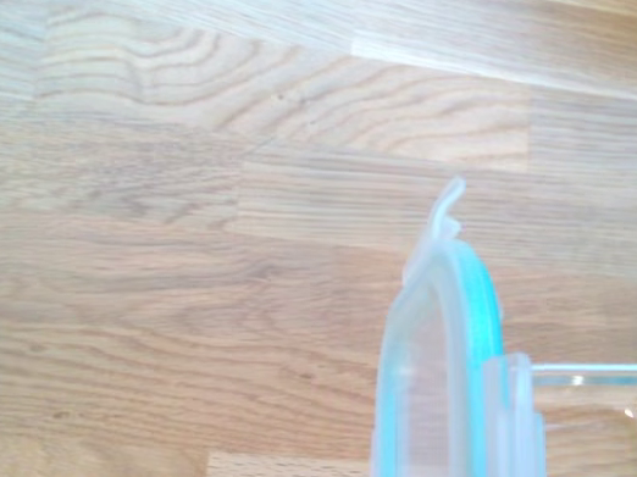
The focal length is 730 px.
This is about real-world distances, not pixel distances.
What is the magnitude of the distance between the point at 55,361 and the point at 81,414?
0.085ft

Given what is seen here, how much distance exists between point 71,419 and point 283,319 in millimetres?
103

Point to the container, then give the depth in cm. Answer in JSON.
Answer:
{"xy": [621, 415], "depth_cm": 37.4}

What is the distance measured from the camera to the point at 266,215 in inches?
14.08

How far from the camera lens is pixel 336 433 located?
345 mm

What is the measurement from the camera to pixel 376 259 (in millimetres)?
364

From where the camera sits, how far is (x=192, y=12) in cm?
36.9

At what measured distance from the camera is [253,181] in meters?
0.359

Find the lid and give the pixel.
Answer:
(437, 390)

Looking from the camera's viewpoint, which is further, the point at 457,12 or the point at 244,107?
the point at 457,12

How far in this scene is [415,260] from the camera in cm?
35.9

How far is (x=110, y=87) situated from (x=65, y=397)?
0.146 metres

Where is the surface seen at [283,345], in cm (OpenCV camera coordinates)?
(-1.6, 5.1, 34.8)

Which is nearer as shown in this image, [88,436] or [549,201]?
[88,436]

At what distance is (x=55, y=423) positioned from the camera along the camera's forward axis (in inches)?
12.73

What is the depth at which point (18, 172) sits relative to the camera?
0.339 meters

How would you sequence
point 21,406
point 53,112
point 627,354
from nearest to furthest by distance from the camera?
point 21,406 → point 53,112 → point 627,354

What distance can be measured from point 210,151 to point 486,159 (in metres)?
0.144

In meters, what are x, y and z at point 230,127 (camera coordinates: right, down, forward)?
(-0.044, -0.055, 0.362)
